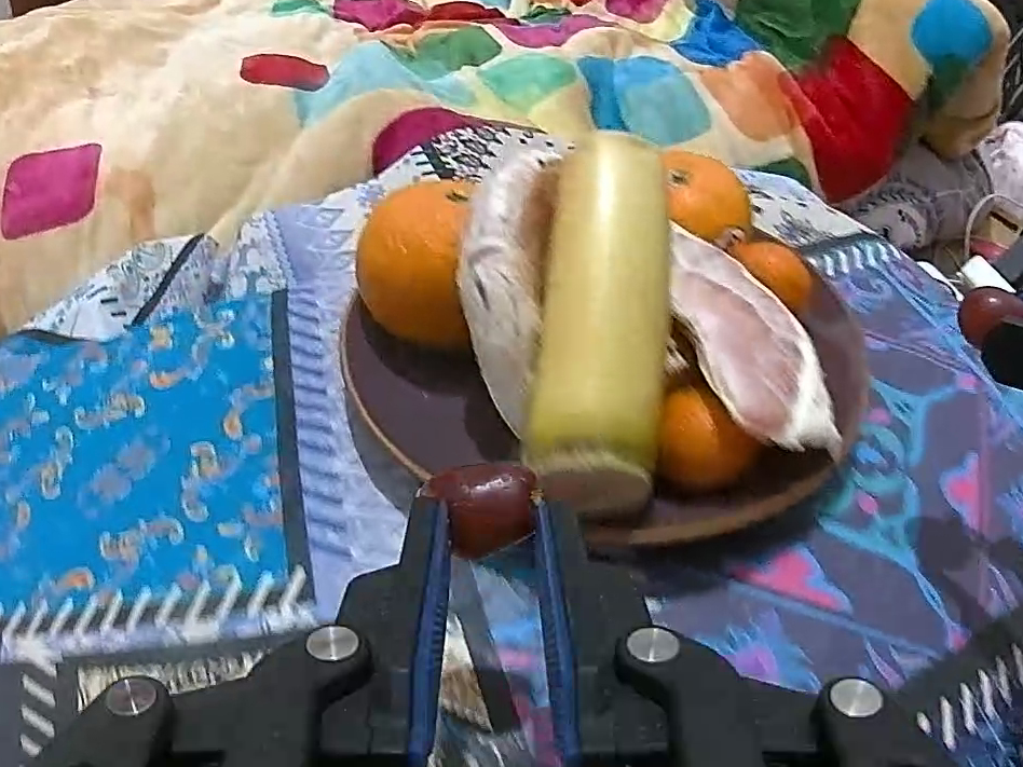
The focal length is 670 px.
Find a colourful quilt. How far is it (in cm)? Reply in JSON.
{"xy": [90, 128], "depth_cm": 45.7}
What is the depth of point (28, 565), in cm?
17.6
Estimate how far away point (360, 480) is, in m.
0.210
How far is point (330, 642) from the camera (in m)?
0.074
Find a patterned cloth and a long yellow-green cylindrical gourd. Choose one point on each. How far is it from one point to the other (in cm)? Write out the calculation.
Patterned cloth: pixel (977, 566), depth ≈ 17.4 cm
Long yellow-green cylindrical gourd: pixel (604, 289), depth ≈ 17.6 cm
Offset across the image ≈ 16.2 cm
Depth offset = 17.6 − 17.4 = 0.2 cm
Distance = √(offset across the image² + depth offset²) = √(16.2² + 0.2²) = 16.2 cm
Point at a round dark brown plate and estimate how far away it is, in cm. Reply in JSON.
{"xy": [425, 406], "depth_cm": 22.1}
